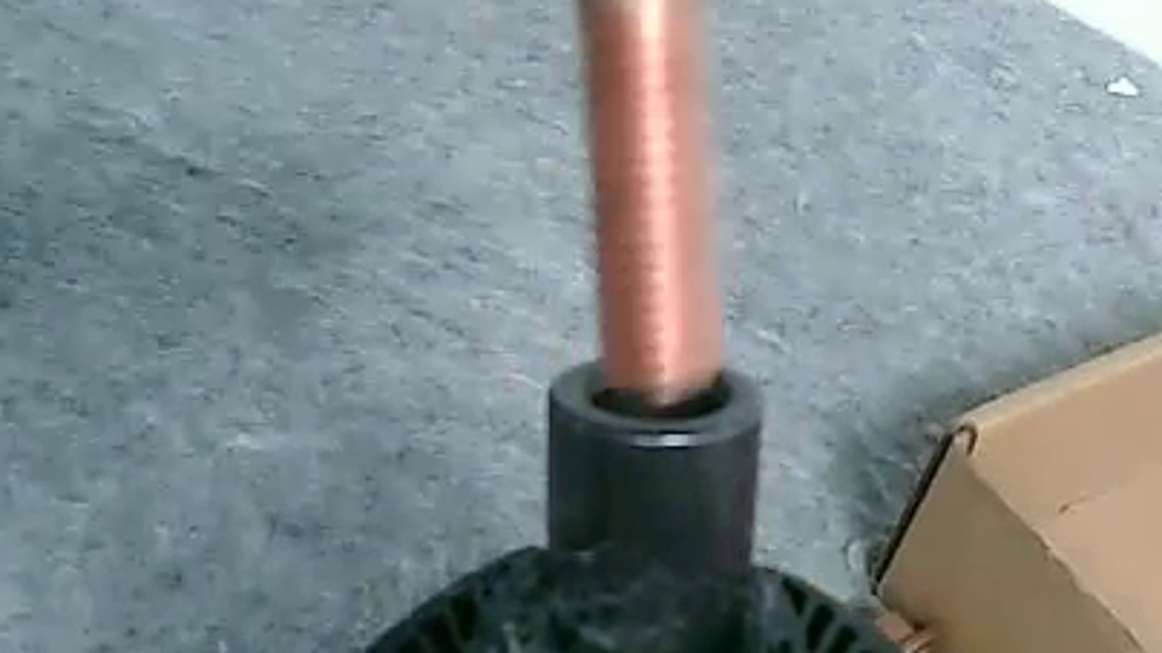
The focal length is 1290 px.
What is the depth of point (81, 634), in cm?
21.8
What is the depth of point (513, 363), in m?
0.286
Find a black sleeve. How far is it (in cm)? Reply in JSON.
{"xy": [654, 473], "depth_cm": 10.3}
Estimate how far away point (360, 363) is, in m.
0.276
